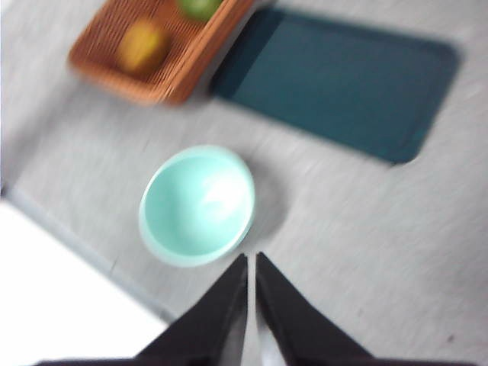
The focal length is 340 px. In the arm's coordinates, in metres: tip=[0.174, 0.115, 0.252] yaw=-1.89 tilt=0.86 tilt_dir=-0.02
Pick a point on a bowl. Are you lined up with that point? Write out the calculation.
Bowl: pixel (197, 202)
Going straight down, the gripper lands at: (326, 314)
Gap right in the image ≈ -0.139 m
Gap up in the image ≈ 0.124 m
Image right, in the arm's axes = (cos(yaw), sin(yaw)) = (cos(-1.89), sin(-1.89)) = (-0.314, -0.949)
Image up, in the arm's axes = (-sin(yaw), cos(yaw)) = (0.949, -0.314)
Move = gap right * image right + gap up * image up = -0.139 * (-0.314, -0.949) + 0.124 * (0.949, -0.314) = (0.161, 0.093) m
New position = tip + move = (0.174, 0.115) + (0.161, 0.093) = (0.335, 0.208) m
Distance to move = sqrt(0.161^2 + 0.093^2) = 0.186 m
Lined up (within 0.02 m)? 0.186 >= 0.02, so no
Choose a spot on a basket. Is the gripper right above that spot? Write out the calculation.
Basket: pixel (197, 41)
Going straight down, the gripper lands at: (326, 314)
Gap right in the image ≈ -0.118 m
Gap up in the image ≈ 0.299 m
Image right, in the arm's axes = (cos(yaw), sin(yaw)) = (cos(-1.89), sin(-1.89)) = (-0.314, -0.949)
Image up, in the arm's axes = (-sin(yaw), cos(yaw)) = (0.949, -0.314)
Move = gap right * image right + gap up * image up = -0.118 * (-0.314, -0.949) + 0.299 * (0.949, -0.314) = (0.321, 0.018) m
New position = tip + move = (0.174, 0.115) + (0.321, 0.018) = (0.495, 0.133) m
Distance to move = sqrt(0.321^2 + 0.018^2) = 0.322 m
Lined up (within 0.02 m)? 0.322 >= 0.02, so no
